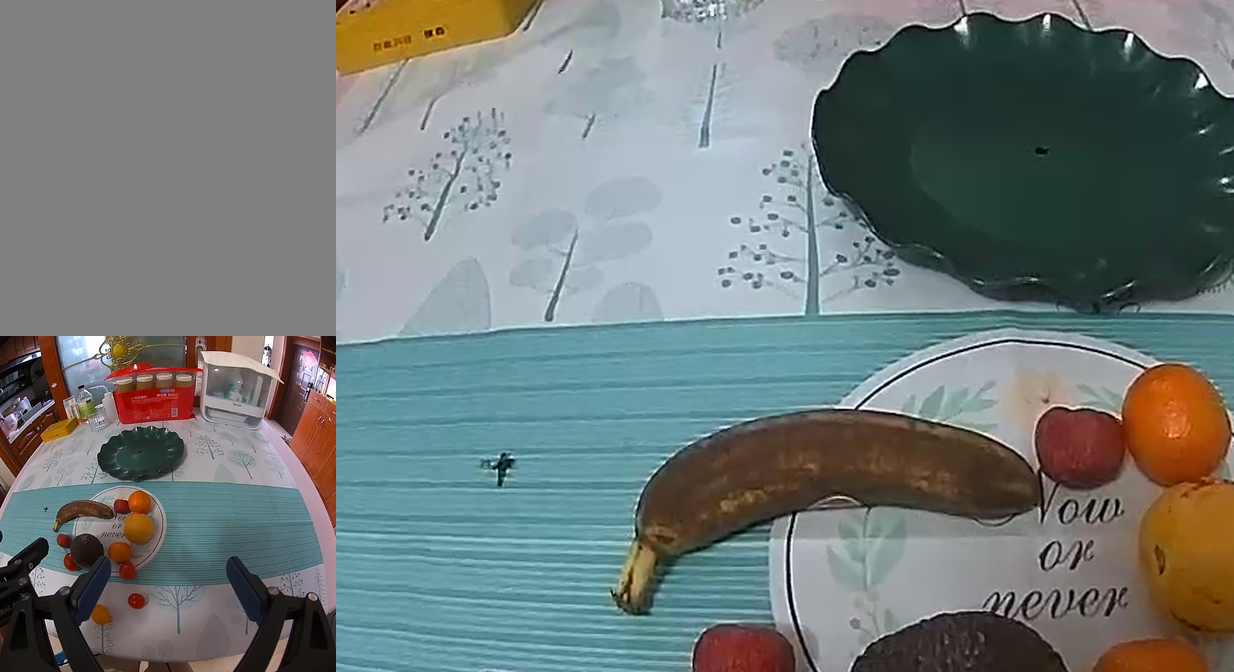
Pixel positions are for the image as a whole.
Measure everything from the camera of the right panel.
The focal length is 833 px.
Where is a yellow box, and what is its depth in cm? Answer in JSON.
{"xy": [430, 7], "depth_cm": 52.1}
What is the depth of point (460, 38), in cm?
54.7
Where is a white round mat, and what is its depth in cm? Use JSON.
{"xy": [958, 540], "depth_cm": 30.3}
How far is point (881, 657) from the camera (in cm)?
23.9
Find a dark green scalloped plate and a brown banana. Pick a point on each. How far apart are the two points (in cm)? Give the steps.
Dark green scalloped plate: pixel (1045, 164), depth ≈ 40.7 cm
Brown banana: pixel (837, 471), depth ≈ 28.9 cm
Offset across the image ≈ 18.9 cm
Depth offset = 40.7 - 28.9 = 11.8 cm
Total distance = √(offset across the image² + depth offset²) = √(18.9² + 11.8²) = 22.3 cm
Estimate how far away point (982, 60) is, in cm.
45.5
